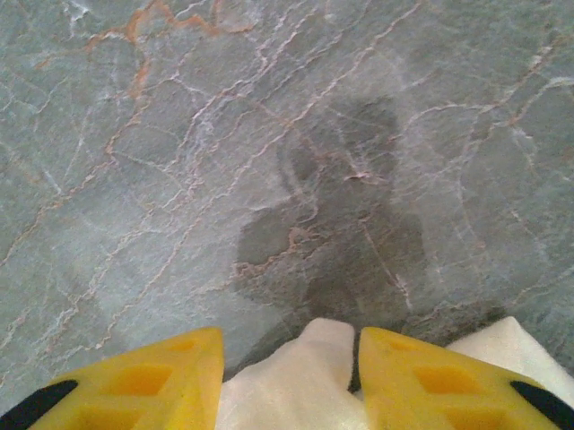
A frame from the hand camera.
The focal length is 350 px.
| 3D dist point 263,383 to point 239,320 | 2.4 centimetres |
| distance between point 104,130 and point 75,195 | 2.6 centimetres |
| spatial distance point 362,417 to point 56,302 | 11.8 centimetres |
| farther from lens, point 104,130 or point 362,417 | point 104,130 |
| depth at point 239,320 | 12.2 centimetres |
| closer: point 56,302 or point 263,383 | point 263,383 |
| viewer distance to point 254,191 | 11.2 centimetres |
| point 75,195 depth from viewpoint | 12.2 centimetres |
